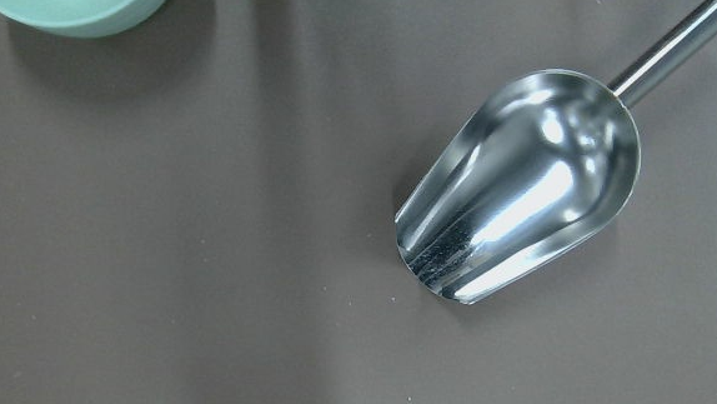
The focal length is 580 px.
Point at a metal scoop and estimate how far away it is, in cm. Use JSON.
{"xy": [520, 184], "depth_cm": 33.8}
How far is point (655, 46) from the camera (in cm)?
32.3
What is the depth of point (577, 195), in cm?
33.5
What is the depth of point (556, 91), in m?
0.324
